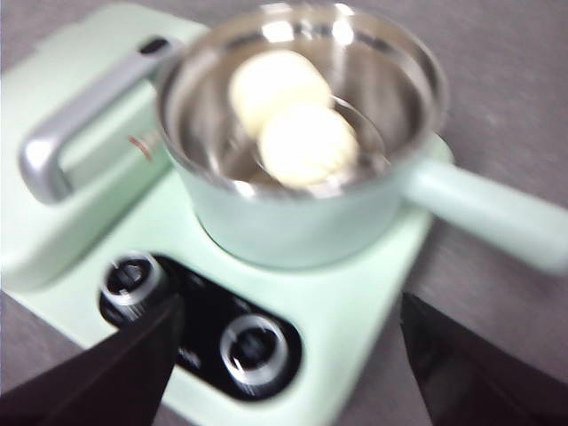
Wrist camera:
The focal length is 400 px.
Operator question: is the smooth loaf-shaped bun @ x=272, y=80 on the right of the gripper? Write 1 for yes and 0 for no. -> 0
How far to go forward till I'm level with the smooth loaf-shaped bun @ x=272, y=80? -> 15.6 cm.
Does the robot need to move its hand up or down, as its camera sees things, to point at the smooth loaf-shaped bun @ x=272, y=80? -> Up.
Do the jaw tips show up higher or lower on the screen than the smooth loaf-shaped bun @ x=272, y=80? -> Lower.
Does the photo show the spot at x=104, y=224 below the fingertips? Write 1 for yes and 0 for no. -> 0.
